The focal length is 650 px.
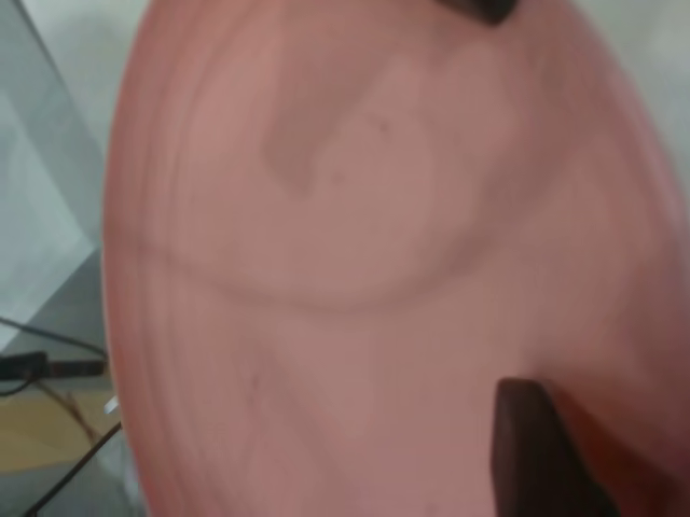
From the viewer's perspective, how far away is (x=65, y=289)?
1.014 m

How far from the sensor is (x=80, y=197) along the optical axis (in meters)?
1.050

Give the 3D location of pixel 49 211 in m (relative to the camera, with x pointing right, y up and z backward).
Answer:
(-0.460, 0.083, -1.050)

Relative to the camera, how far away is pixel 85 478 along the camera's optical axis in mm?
763

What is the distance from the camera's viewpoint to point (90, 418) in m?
1.471

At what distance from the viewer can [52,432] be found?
145.7 centimetres

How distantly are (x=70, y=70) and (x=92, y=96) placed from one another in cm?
3.0

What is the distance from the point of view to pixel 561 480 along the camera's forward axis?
89 mm

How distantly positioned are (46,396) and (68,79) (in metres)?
1.168

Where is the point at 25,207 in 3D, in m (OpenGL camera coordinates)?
(-0.503, 0.091, -1.060)

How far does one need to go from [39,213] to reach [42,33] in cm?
65.7

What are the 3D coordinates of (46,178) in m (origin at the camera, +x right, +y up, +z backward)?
(-0.474, 0.140, -1.075)

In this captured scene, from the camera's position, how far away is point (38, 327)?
3.336 ft

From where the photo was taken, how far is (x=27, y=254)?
1.030 metres

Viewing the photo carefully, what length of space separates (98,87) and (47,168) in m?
0.734

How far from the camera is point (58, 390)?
1.406 metres
